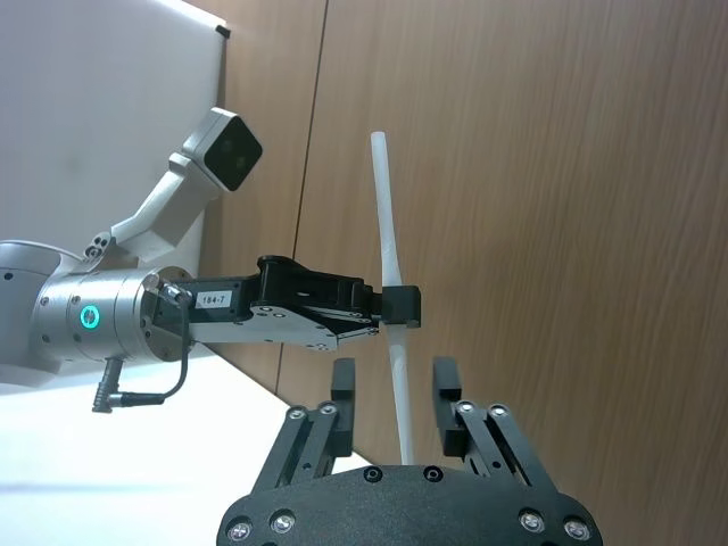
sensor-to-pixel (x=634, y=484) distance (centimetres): 37.6
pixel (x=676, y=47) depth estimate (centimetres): 35.5
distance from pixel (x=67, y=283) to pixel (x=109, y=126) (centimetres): 70.2
